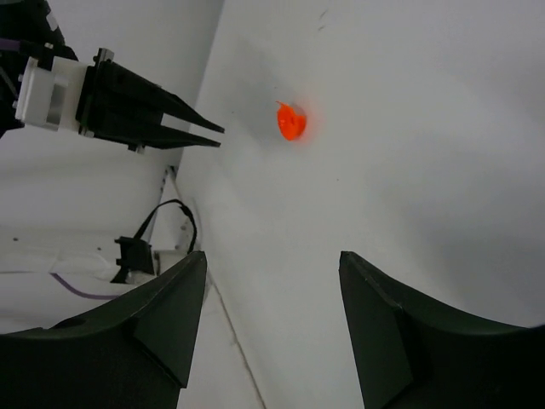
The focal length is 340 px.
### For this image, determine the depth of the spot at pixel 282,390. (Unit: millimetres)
441 millimetres

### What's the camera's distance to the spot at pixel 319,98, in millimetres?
414 millimetres

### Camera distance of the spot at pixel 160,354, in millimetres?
89 millimetres

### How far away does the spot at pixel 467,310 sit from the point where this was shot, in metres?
0.254 metres

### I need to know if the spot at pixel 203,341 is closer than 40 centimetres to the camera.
no

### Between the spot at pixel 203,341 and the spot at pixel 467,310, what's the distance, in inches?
20.6 inches

